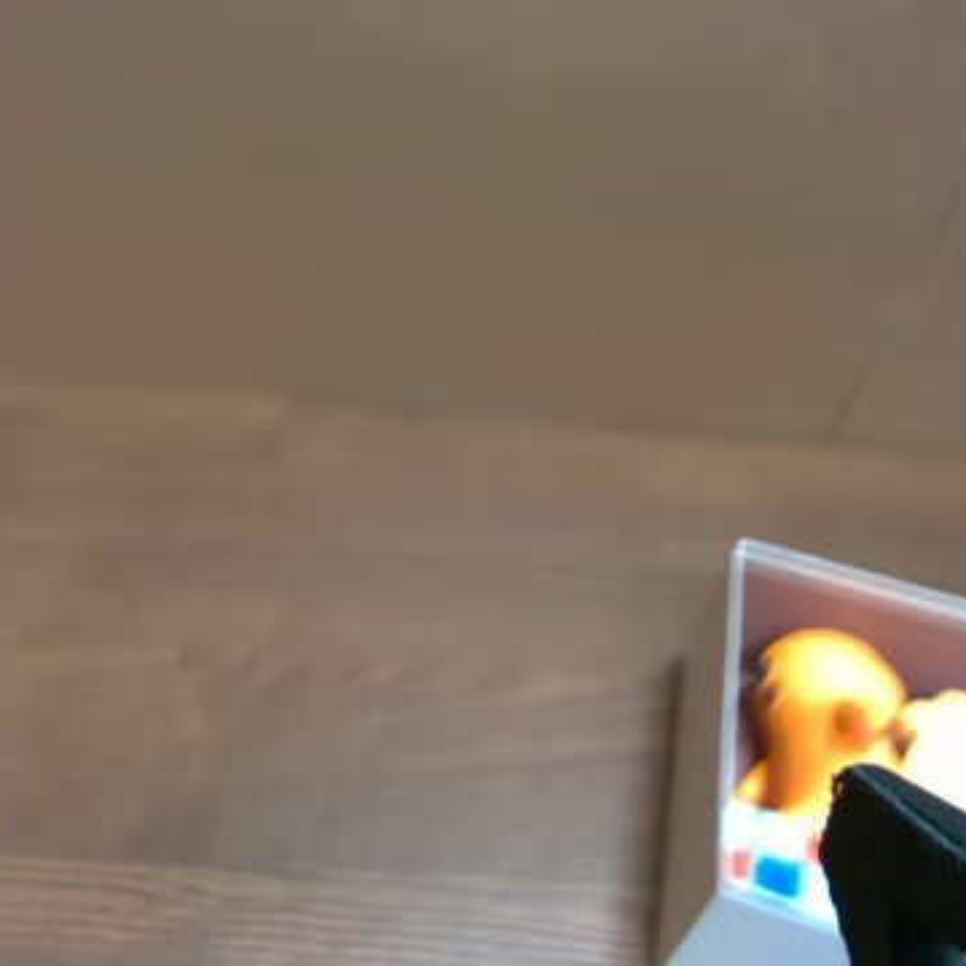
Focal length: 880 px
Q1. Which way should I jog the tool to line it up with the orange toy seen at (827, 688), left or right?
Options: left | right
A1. right

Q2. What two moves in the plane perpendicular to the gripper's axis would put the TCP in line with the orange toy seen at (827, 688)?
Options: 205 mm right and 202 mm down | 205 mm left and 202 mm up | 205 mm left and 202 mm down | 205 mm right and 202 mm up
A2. 205 mm right and 202 mm down

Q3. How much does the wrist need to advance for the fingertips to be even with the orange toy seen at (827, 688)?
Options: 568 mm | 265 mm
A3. 265 mm

